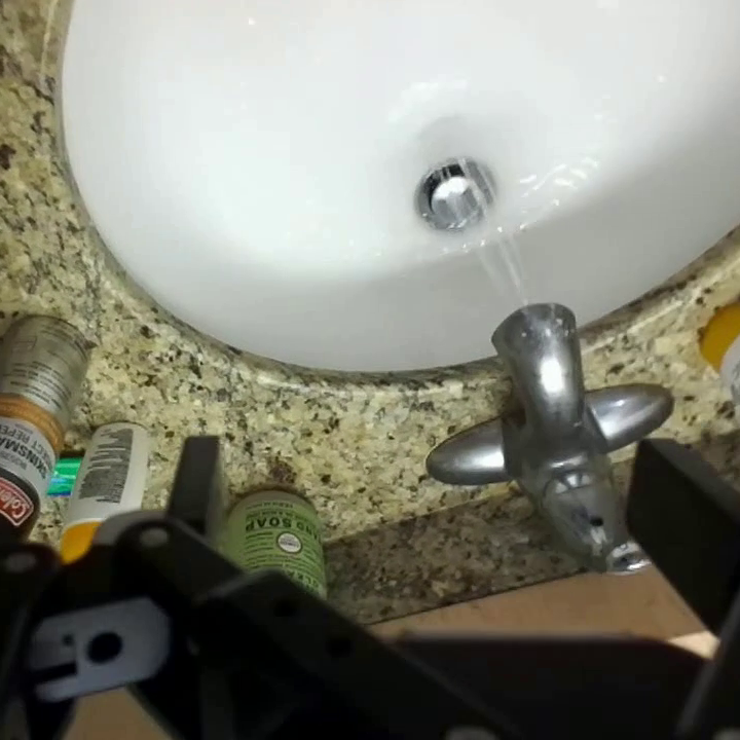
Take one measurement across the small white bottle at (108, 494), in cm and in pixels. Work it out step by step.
Physical span ≈ 4.4 cm
Edges: (74, 484), (141, 505)
Apparent span = sqrt((141 - 74)^2 + (505 - 484)^2) = 70 px
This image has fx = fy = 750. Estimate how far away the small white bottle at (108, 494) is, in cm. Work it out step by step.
Depth = focal length * physical span / apparent span = 750 * 4.4 / 70 = 47.1 cm
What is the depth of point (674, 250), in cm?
44.3
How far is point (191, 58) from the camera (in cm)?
38.7
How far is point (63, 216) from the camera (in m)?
0.411
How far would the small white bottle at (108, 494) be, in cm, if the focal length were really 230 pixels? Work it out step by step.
Depth = focal length * physical span / apparent span = 230 * 4.4 / 70 = 14.5 cm
